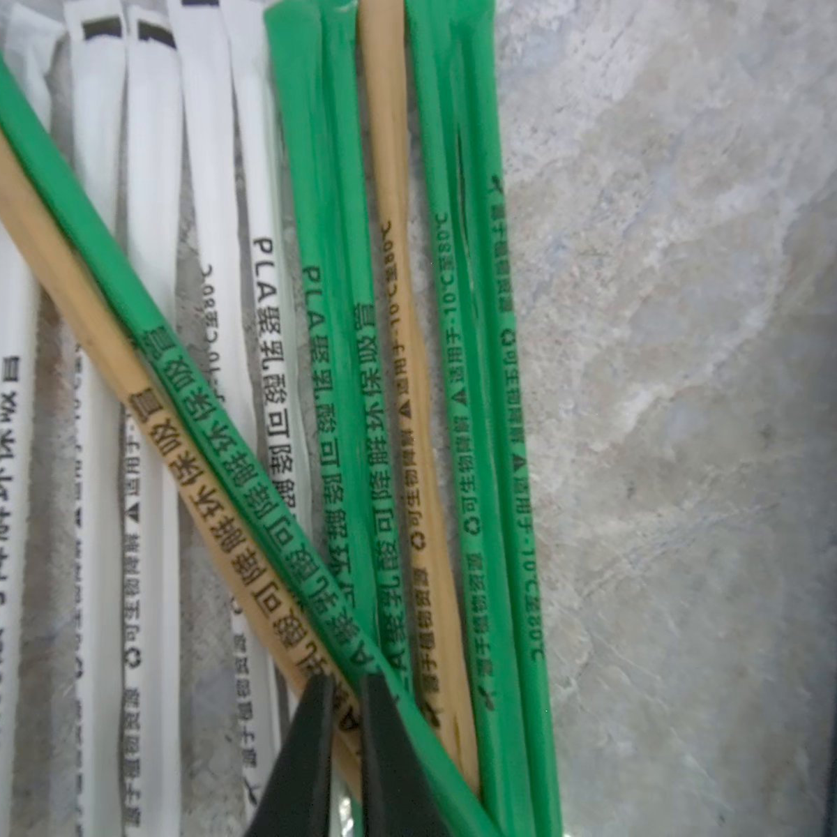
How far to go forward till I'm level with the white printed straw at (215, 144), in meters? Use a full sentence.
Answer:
The white printed straw at (215, 144) lies ahead of the gripper tips, along the gripper axis, by 0.067 metres.
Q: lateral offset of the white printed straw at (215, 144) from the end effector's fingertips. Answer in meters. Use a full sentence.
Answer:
To be in line with the white printed straw at (215, 144), the fingertips should slide 0.032 metres to the left.
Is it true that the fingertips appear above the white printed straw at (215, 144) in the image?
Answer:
No.
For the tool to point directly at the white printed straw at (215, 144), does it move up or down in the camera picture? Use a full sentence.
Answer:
In the camera picture, the jaws need to travel toward the white printed straw at (215, 144) by going up.
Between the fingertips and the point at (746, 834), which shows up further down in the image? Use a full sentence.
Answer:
The point at (746, 834) is further down in the image.
